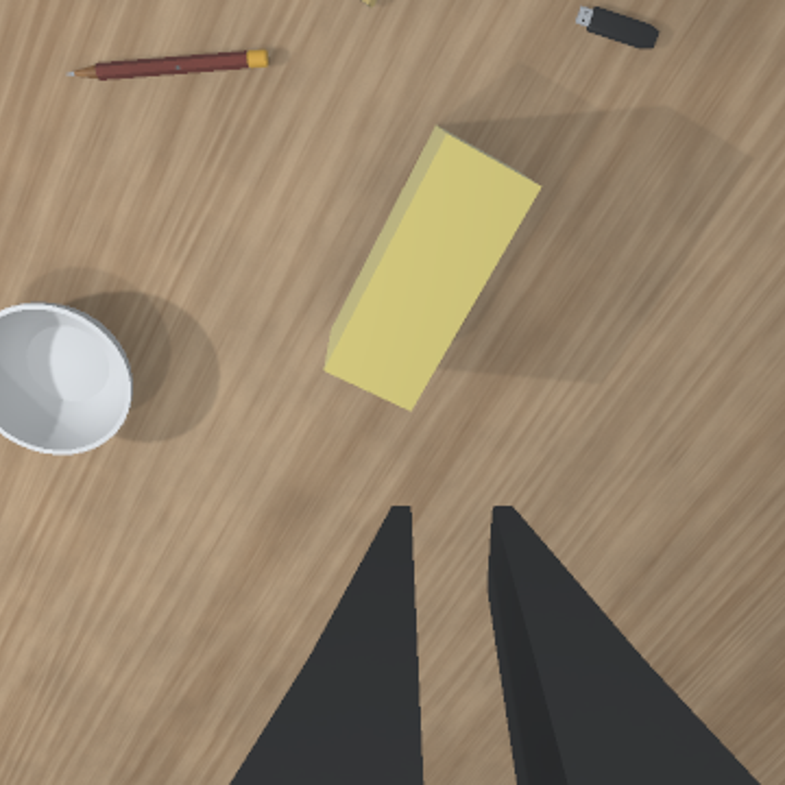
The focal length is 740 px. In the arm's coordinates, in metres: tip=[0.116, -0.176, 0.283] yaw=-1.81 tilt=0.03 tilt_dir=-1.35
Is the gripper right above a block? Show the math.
Block: pixel (426, 269)
Where the gripper would land: (402, 244)
Offset right in the image ≈ 0.012 m
Offset up in the image ≈ -0.012 m
Image right, in the arm's axes = (cos(yaw), sin(yaw)) = (cos(-1.81), sin(-1.81)) = (-0.237, -0.972)
Image up, in the arm's axes = (-sin(yaw), cos(yaw)) = (0.972, -0.237)
Move = offset right × image right + offset up × image up = 0.012 × (-0.237, -0.972) + (-0.012) × (0.972, -0.237) = (-0.015, -0.009) m
Goal = tip + move = (0.116, -0.176) + (-0.015, -0.009) = (0.101, -0.185) m
Distance to move = √((-0.015)² + (-0.009)²) = 0.017 m
Lined up (within 0.02 m)? 0.017 < 0.02, so yes
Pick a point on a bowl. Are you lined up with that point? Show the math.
Bowl: pixel (49, 378)
Where the gripper would land: (402, 244)
Offset right in the image ≈ -0.213 m
Offset up in the image ≈ -0.097 m
Image right, in the arm's axes = (cos(yaw), sin(yaw)) = (cos(-1.81), sin(-1.81)) = (-0.237, -0.972)
Image up, in the arm's axes = (-sin(yaw), cos(yaw)) = (0.972, -0.237)
Move = offset right × image right + offset up × image up = -0.213 × (-0.237, -0.972) + (-0.097) × (0.972, -0.237) = (-0.044, 0.230) m
Goal = tip + move = (0.116, -0.176) + (-0.044, 0.230) = (0.072, 0.054) m
Distance to move = √((-0.044)² + 0.230²) = 0.234 m
Lined up (within 0.02 m)? 0.234 ≥ 0.02, so no
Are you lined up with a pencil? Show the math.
Pencil: pixel (175, 66)
Where the gripper would land: (402, 244)
Offset right in the image ≈ -0.116 m
Offset up in the image ≈ 0.079 m
Image right, in the arm's axes = (cos(yaw), sin(yaw)) = (cos(-1.81), sin(-1.81)) = (-0.237, -0.972)
Image up, in the arm's axes = (-sin(yaw), cos(yaw)) = (0.972, -0.237)
Move = offset right × image right + offset up × image up = -0.116 × (-0.237, -0.972) + 0.079 × (0.972, -0.237) = (0.104, 0.094) m
Goal = tip + move = (0.116, -0.176) + (0.104, 0.094) = (0.220, -0.082) m
Distance to move = √(0.104² + 0.094²) = 0.140 m
Lined up (within 0.02 m)? 0.140 ≥ 0.02, so no
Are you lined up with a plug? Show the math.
Plug: pixel (618, 27)
Where the gripper would land: (402, 244)
Offset right in the image ≈ 0.113 m
Offset up in the image ≈ 0.100 m
Image right, in the arm's axes = (cos(yaw), sin(yaw)) = (cos(-1.81), sin(-1.81)) = (-0.237, -0.972)
Image up, in the arm's axes = (-sin(yaw), cos(yaw)) = (0.972, -0.237)
Move = offset right × image right + offset up × image up = 0.113 × (-0.237, -0.972) + 0.100 × (0.972, -0.237) = (0.070, -0.134) m
Goal = tip + move = (0.116, -0.176) + (0.070, -0.134) = (0.186, -0.310) m
Distance to move = √(0.070² + (-0.134)²) = 0.151 m
Lined up (within 0.02 m)? 0.151 ≥ 0.02, so no
